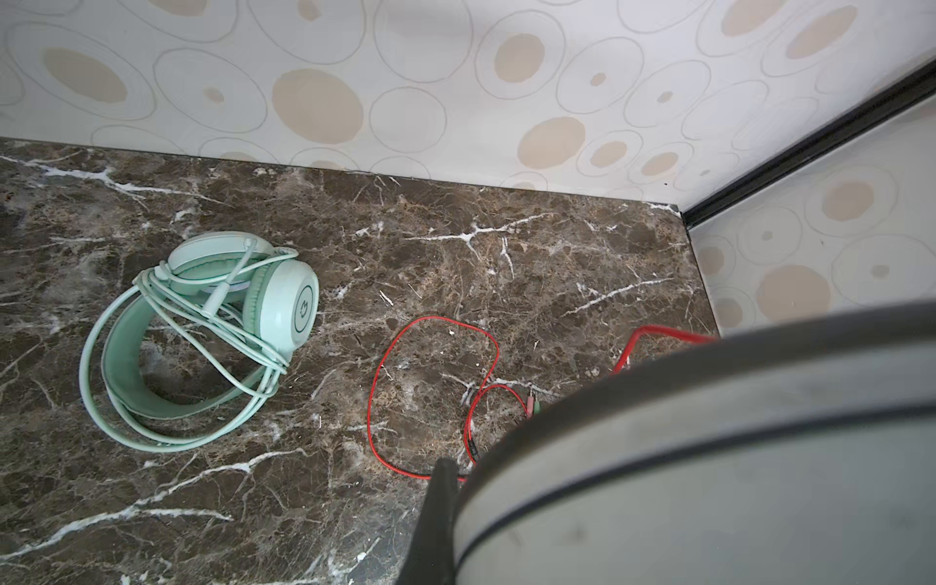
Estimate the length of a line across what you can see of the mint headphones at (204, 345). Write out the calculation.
Physical size ≈ 17.2 cm
Edges: (134, 279), (264, 402)
Apparent size = √((264 − 134)² + (402 − 279)²) = 179 px
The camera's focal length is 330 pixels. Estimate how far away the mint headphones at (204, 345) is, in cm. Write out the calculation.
Distance from the camera = focal length × physical size / apparent size = 330 × 17.2 / 179 = 31.7 cm
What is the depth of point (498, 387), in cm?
47.2
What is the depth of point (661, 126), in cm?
49.8
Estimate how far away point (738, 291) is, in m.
0.669
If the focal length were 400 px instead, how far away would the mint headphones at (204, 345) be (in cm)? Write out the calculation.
Distance from the camera = focal length × physical size / apparent size = 400 × 17.2 / 179 = 38.4 cm
